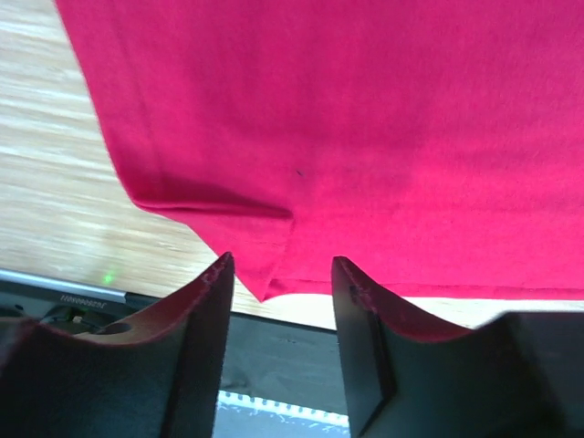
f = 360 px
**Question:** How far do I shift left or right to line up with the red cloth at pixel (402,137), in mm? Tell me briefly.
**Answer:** Just about 52mm to the right.

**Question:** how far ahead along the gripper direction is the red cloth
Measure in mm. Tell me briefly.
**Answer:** 46mm forward.

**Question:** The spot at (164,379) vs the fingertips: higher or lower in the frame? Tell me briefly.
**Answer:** The spot at (164,379) is lower in the frame.

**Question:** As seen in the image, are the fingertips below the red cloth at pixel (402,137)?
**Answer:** Yes.

